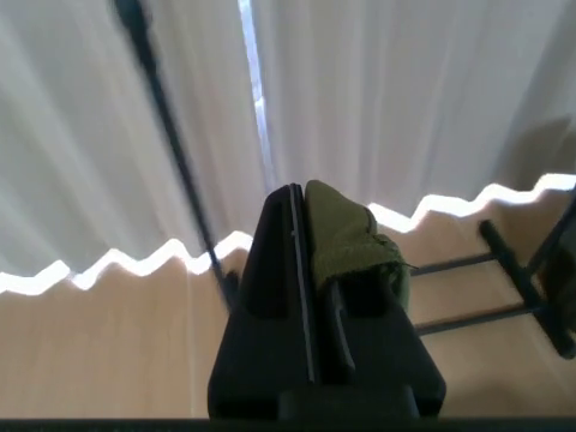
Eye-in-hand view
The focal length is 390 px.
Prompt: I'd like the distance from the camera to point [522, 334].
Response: 940 mm.

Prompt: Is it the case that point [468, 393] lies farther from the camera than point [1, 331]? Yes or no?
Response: No.

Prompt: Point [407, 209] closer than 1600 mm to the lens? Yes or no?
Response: Yes.

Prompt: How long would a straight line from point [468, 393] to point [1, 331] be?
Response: 1204 mm.

